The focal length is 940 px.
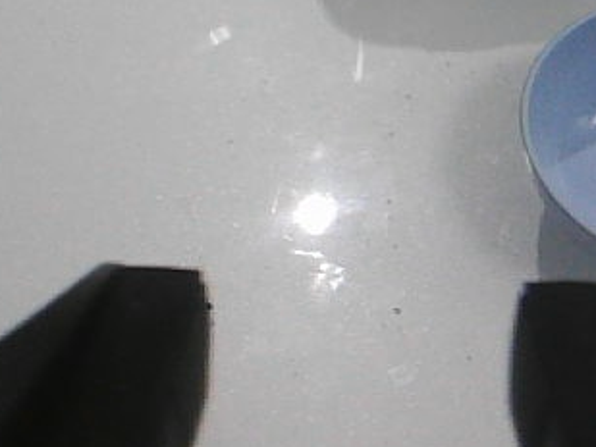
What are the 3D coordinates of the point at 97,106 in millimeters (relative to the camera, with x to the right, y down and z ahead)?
(-96, -57, 462)

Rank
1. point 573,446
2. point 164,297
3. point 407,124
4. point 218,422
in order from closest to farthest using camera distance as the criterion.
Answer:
point 573,446 → point 164,297 → point 218,422 → point 407,124

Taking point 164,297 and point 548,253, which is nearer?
point 164,297

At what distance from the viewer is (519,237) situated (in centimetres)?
40.3

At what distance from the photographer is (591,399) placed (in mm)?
90

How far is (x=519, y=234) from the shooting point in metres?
0.40

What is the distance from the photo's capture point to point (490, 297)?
1.284 feet

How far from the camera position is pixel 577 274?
39.0 centimetres

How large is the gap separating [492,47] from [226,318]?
0.19 meters

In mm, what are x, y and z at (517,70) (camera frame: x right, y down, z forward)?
(106, -74, 448)

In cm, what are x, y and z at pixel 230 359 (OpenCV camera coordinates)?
(-2.7, 5.4, 39.1)

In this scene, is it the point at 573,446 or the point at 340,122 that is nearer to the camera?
the point at 573,446

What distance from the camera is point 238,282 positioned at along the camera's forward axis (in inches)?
16.03

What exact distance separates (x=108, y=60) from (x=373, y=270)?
17.8 centimetres

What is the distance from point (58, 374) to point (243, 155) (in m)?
0.35

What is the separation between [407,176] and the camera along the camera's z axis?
0.42m

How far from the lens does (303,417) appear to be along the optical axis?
376 millimetres

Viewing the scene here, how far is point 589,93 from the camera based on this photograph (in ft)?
1.34

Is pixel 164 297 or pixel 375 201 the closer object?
pixel 164 297

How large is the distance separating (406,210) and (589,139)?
0.09m

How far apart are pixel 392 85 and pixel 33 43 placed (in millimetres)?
185

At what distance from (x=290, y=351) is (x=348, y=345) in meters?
0.02

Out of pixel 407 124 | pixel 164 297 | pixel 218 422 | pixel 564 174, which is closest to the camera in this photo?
pixel 164 297
